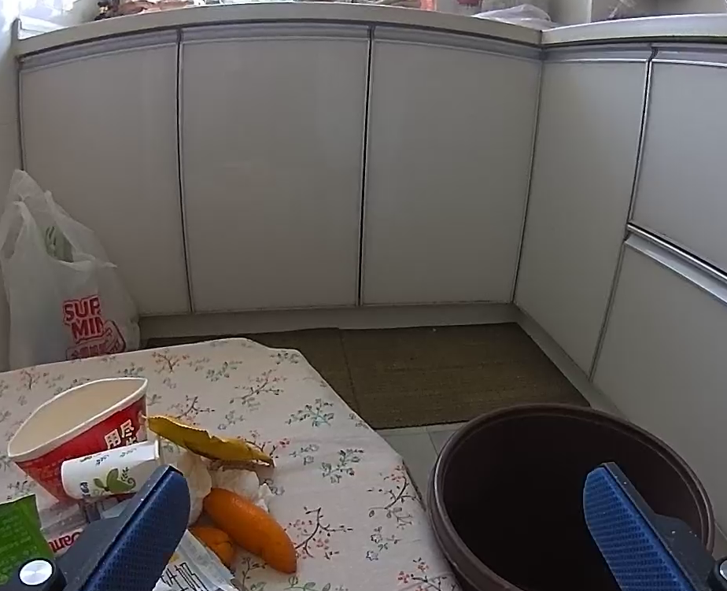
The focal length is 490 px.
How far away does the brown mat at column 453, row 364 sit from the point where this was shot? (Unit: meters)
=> 1.116 meters or so.
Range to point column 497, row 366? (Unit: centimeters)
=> The depth is 111.3 centimeters.
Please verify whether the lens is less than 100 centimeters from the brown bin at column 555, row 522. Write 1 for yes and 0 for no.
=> 1
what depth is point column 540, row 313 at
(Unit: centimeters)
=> Depth: 111.2 centimeters.
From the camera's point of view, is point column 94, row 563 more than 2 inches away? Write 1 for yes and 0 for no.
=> 1
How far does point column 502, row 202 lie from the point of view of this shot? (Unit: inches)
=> The camera is 44.9 inches from point column 502, row 202.
